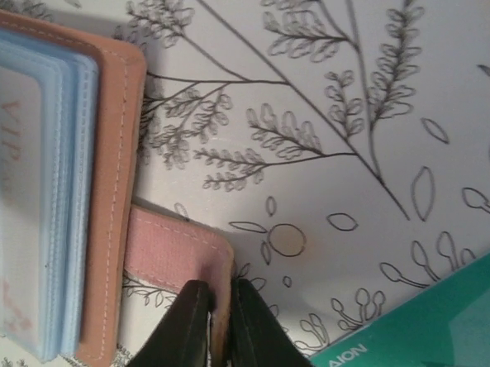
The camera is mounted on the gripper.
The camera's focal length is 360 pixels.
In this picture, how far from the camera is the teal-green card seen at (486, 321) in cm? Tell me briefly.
Somewhere near 7.5 cm.

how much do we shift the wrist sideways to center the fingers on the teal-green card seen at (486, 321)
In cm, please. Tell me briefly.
About 5.6 cm right, I think.

